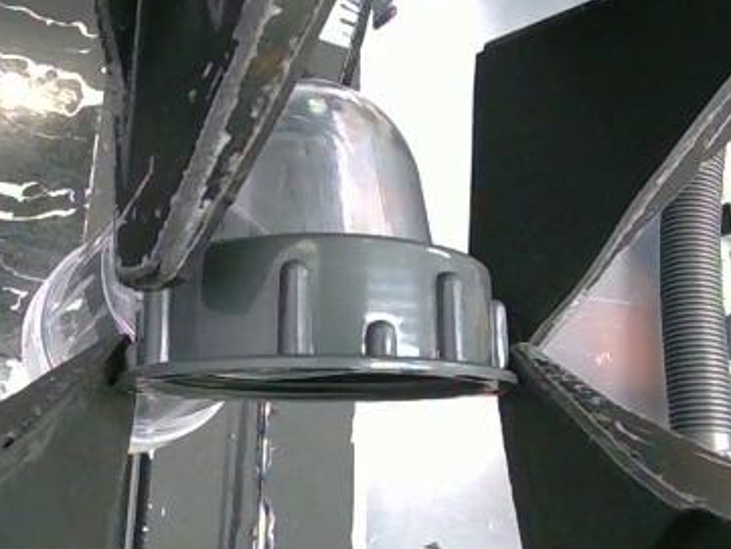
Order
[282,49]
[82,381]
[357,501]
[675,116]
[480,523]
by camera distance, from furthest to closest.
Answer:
1. [480,523]
2. [357,501]
3. [675,116]
4. [82,381]
5. [282,49]

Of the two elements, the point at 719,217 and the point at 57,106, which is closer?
the point at 57,106

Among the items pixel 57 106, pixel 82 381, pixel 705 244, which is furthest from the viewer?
pixel 705 244

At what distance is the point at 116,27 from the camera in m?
0.111

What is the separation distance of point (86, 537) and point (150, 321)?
0.034 m

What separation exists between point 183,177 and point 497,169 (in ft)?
0.291

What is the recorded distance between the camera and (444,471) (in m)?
0.479

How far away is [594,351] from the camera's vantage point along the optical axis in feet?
1.932

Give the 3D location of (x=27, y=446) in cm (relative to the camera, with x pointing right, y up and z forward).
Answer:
(-4.1, -2.1, 9.3)

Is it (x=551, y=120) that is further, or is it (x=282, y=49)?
(x=551, y=120)

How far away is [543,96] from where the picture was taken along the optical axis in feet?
0.540

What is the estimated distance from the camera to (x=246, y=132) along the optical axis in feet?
0.313

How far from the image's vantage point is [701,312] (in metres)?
0.632

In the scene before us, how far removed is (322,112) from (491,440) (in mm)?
404

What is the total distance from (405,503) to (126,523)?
0.164 meters

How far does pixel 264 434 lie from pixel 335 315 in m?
0.316

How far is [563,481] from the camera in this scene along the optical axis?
0.112 metres

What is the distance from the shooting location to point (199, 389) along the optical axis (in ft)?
0.448

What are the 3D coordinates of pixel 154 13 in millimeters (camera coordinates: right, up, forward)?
(-30, 37, 109)

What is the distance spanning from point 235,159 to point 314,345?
27mm

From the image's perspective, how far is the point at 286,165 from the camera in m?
0.128

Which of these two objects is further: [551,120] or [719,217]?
[719,217]

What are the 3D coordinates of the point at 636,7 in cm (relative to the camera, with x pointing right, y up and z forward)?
(5.2, 5.2, 15.4)
